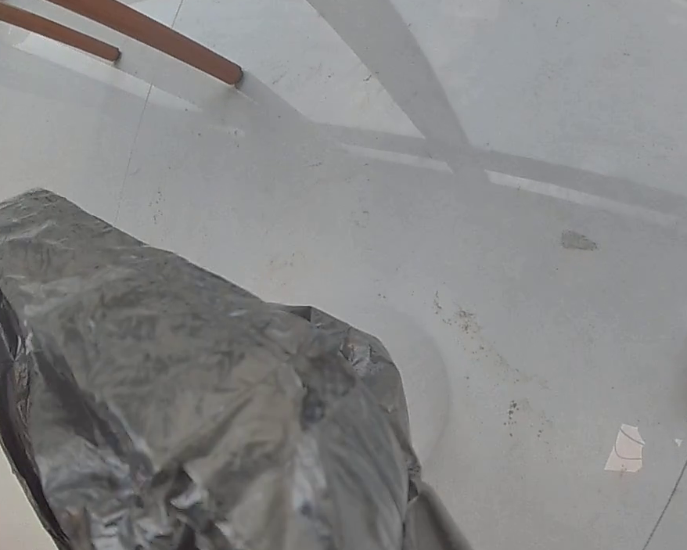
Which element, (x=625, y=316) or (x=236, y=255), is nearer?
(x=625, y=316)

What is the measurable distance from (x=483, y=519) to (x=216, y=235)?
426 mm

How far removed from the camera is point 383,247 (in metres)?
0.384

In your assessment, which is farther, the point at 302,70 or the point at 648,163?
the point at 302,70

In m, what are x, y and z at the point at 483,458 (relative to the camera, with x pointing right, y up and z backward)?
(0.127, -0.170, -0.341)

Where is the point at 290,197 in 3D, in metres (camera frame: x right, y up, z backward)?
(-0.057, 0.082, -0.431)

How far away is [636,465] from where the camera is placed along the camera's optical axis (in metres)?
0.277

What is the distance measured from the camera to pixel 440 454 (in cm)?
36.0

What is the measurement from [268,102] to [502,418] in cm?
41.3

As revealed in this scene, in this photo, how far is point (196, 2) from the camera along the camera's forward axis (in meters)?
0.511

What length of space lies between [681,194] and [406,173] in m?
0.245

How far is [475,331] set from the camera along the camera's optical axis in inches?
13.56

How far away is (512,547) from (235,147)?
52.1cm

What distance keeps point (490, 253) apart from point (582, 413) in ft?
0.532

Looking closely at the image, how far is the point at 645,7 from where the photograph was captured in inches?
10.30

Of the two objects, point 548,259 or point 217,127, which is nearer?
point 548,259

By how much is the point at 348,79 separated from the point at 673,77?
31.2 cm

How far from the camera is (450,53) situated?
1.150ft

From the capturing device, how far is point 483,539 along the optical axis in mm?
338

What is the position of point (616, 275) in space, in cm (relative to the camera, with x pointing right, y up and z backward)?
(22.4, -0.1, -28.9)

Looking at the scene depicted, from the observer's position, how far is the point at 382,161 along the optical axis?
0.383 meters
